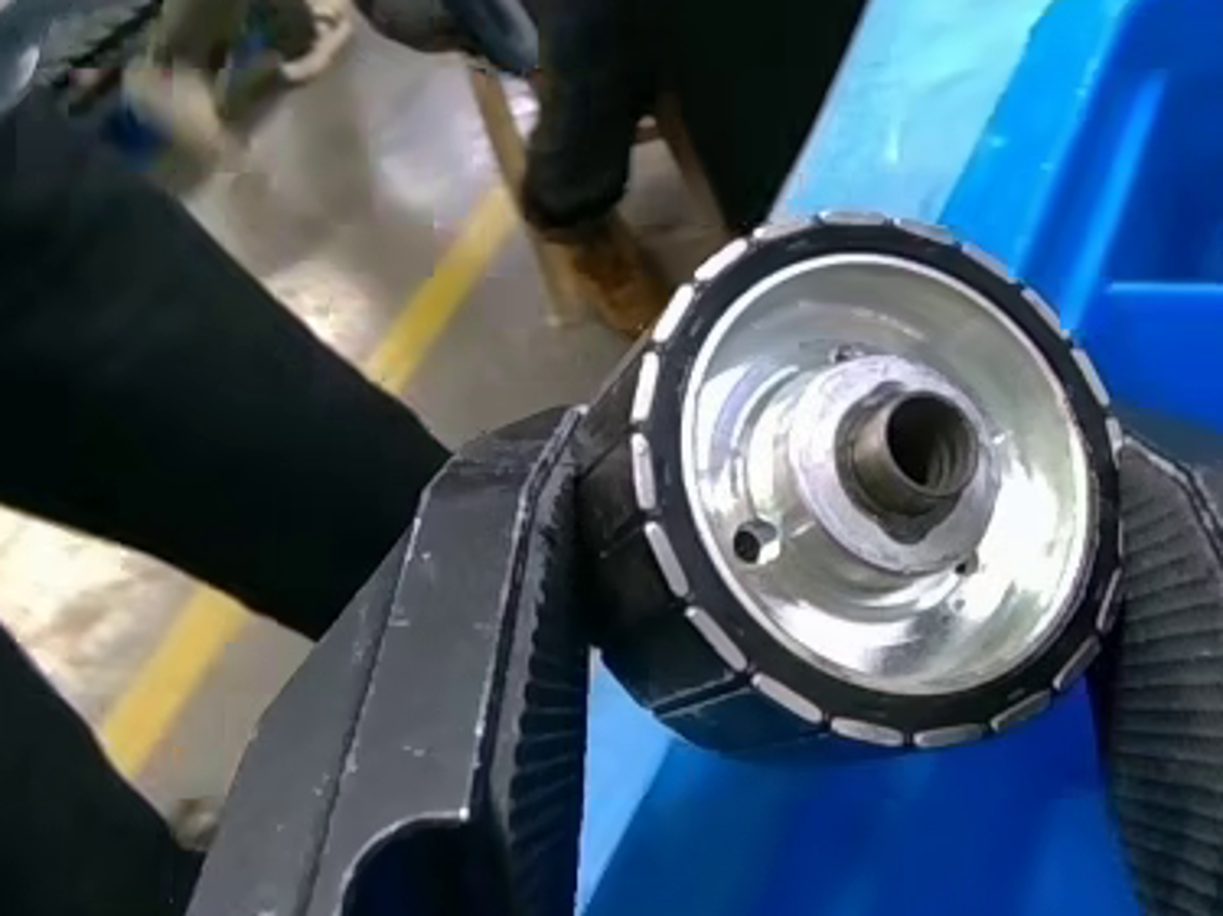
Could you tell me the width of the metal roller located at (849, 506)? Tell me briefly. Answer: The span of the metal roller located at (849, 506) from edge to edge is 3.6 cm.
